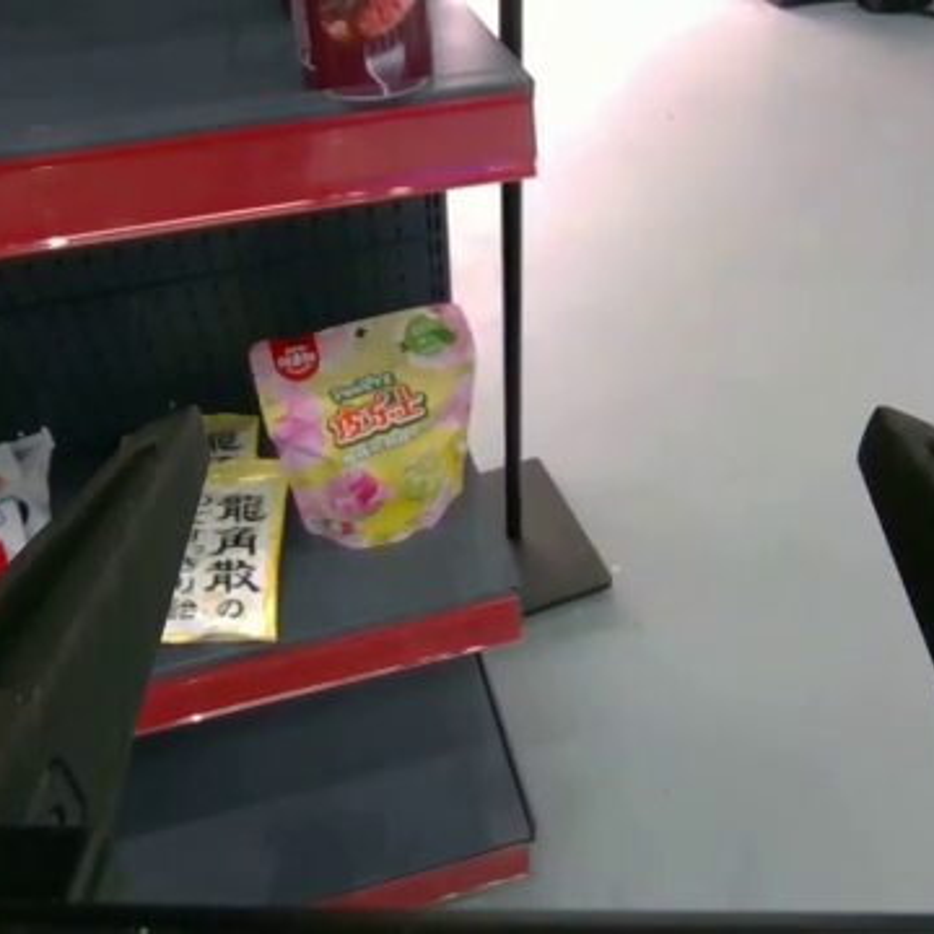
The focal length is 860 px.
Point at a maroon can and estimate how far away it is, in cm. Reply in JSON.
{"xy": [377, 55], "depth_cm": 39.3}
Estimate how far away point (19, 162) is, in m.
0.38
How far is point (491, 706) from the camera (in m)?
1.10
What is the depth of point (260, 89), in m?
0.42
